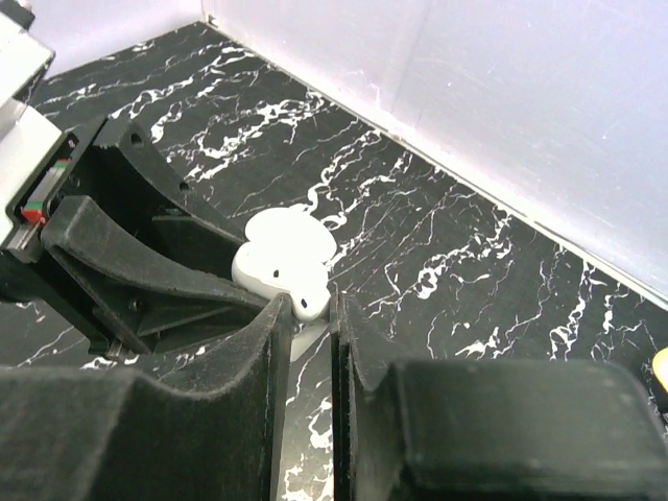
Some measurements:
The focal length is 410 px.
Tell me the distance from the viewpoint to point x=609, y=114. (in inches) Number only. 17.8
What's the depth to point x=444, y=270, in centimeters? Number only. 47.8
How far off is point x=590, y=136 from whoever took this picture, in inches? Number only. 18.8
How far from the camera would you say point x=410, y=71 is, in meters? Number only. 0.559
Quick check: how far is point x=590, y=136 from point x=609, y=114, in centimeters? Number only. 3.1
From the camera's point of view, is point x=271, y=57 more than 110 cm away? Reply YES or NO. NO
